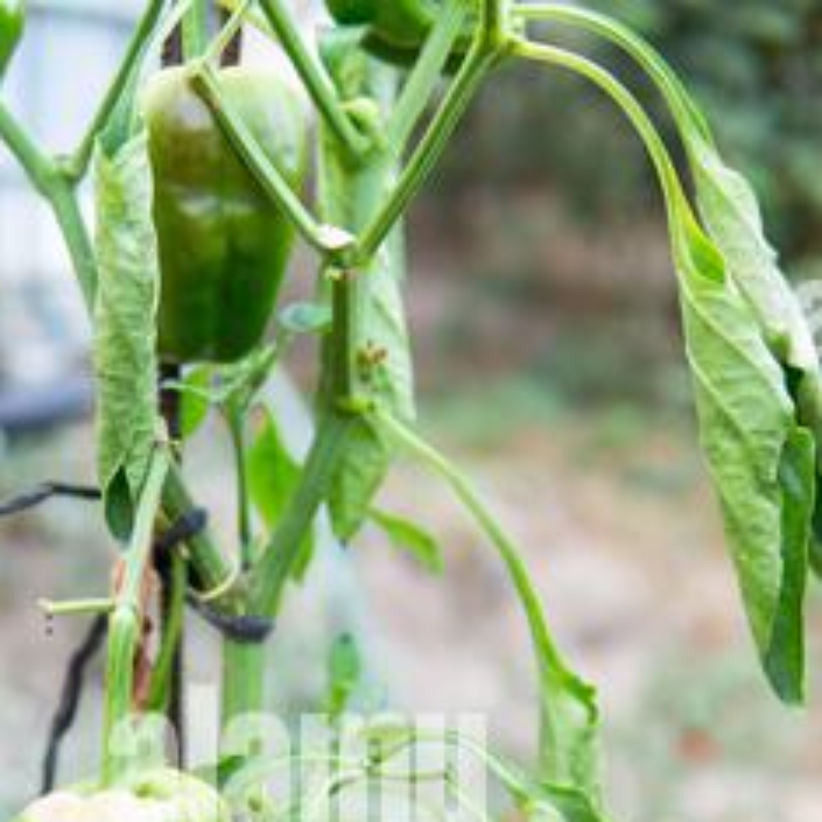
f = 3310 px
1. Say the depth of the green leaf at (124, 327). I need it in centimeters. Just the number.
83.7
